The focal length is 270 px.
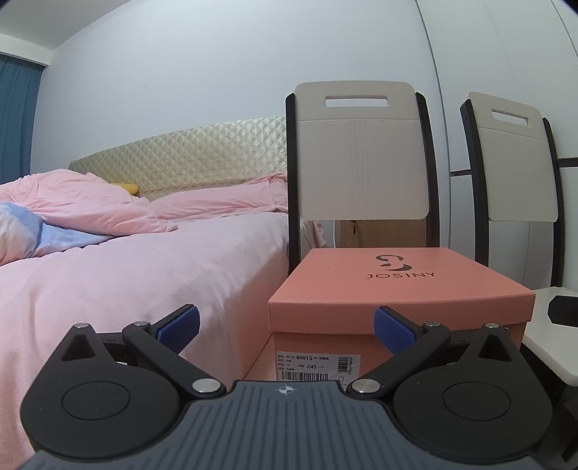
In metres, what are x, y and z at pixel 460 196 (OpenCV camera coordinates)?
(0.925, -0.211, 1.241)

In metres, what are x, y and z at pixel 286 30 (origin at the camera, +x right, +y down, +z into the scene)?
(-0.011, -1.284, 1.345)

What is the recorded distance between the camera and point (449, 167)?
1323 millimetres

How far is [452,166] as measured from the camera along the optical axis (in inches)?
51.39

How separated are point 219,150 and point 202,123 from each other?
26.5 cm

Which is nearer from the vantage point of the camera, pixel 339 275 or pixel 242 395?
pixel 242 395

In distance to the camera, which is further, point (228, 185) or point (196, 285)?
point (228, 185)

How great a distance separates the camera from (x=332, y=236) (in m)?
1.242

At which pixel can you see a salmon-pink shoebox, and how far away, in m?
(390, 289), 0.261 m

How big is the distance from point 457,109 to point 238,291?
4.765ft

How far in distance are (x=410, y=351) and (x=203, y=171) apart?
1.450 metres

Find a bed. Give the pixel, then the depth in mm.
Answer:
[126, 275], 227 mm

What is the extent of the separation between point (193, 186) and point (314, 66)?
0.973m

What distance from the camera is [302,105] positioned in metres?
0.586

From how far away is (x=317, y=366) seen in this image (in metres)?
0.258

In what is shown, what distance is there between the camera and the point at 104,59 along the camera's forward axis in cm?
152.2

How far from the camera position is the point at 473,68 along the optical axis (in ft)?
2.844

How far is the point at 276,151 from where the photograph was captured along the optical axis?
53.33 inches

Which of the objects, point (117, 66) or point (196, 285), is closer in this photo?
point (196, 285)
